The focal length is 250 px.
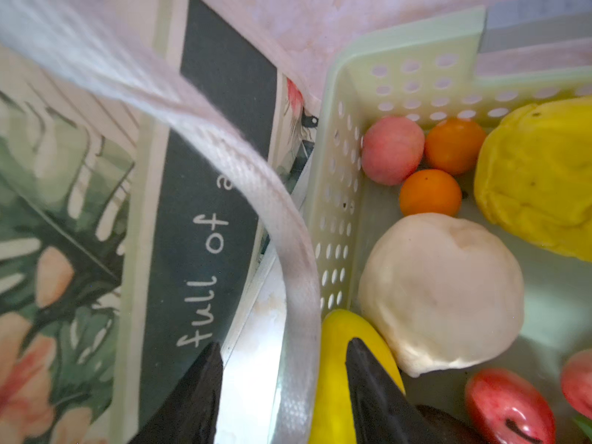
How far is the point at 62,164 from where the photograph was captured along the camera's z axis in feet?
0.230

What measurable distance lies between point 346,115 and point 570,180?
100 millimetres

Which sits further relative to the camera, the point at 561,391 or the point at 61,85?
the point at 561,391

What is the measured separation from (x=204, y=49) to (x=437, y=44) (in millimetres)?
100

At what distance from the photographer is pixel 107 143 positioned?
0.263 feet

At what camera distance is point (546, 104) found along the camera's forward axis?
11.4 centimetres

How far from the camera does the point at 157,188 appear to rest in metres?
0.097

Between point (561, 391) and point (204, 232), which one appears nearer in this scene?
point (204, 232)

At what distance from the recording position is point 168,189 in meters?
0.101

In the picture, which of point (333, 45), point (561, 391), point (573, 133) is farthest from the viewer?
point (333, 45)

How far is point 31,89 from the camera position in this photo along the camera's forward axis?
6.2 cm

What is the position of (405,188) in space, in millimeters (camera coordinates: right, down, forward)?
(68, -20, 159)

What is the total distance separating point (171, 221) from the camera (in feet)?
0.340

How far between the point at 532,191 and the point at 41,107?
176 mm

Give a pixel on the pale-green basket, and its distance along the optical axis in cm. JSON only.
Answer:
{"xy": [334, 192], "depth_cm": 14.8}

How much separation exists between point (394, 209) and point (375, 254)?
62 millimetres

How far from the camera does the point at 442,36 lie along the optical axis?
10.7 centimetres

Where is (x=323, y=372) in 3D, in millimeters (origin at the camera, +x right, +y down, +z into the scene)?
(12, 64, 118)
